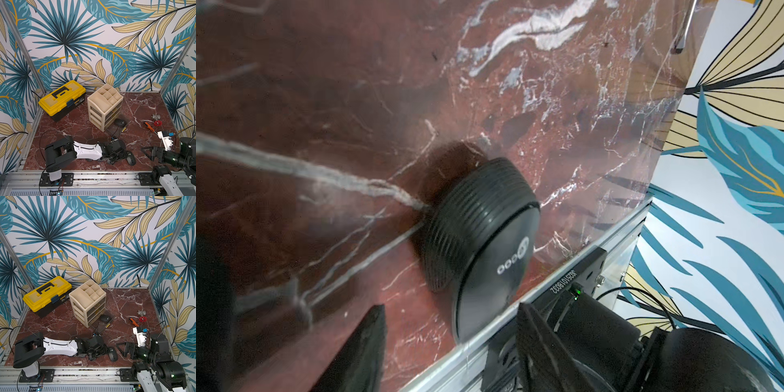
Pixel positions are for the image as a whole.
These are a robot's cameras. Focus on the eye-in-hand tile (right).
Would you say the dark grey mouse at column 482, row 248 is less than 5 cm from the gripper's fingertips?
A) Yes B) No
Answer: A)
